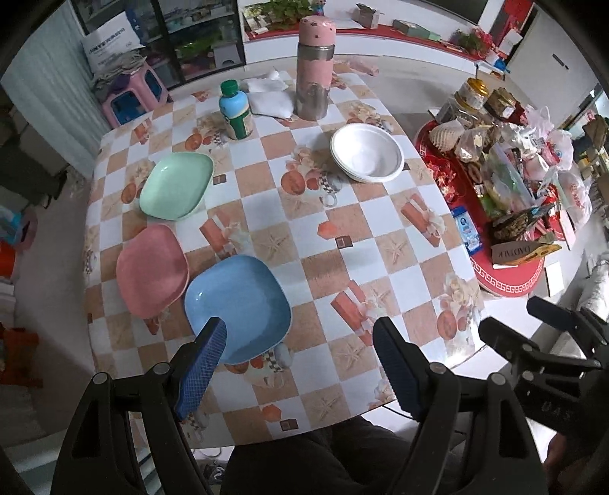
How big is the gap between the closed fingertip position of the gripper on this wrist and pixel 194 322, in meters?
0.232

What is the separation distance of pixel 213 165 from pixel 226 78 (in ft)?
4.639

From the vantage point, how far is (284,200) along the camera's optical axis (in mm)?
374

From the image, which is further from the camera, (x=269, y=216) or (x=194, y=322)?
(x=269, y=216)

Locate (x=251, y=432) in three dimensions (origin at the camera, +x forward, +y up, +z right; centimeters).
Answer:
(27.8, -26.1, -7.1)

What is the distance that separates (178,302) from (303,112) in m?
0.423

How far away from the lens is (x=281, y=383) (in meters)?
0.303

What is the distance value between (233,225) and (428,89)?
1957 mm

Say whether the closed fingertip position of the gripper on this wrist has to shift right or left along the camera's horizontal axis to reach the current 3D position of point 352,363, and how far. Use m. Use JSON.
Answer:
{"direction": "right", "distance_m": 0.078}

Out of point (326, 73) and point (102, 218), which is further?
point (102, 218)

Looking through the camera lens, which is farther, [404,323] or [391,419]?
[391,419]

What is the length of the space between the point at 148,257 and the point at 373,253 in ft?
1.219

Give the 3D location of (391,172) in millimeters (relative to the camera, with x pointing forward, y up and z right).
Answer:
(351, 146, 155)

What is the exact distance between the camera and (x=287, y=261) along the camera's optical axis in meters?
0.349

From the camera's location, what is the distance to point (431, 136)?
608 millimetres

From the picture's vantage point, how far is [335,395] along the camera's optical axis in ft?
0.981

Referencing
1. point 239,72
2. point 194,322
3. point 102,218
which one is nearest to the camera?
point 194,322

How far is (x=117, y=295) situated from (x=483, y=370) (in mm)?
1412

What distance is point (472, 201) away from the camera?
22.67 inches

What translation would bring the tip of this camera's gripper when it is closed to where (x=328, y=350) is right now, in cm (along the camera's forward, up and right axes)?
(18.7, -9.6, 4.2)

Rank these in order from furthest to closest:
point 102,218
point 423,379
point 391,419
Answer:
1. point 391,419
2. point 102,218
3. point 423,379

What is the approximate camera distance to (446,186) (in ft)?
1.831

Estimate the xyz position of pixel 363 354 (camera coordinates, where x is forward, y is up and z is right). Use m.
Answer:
(0.316, -0.139, 0.095)

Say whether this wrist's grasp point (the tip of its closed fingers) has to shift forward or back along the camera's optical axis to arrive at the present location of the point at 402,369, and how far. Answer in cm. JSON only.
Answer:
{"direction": "back", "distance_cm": 5.1}

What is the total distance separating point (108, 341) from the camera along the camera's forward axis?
296 mm

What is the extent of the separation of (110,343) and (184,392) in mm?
386

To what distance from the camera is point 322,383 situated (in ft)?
0.997
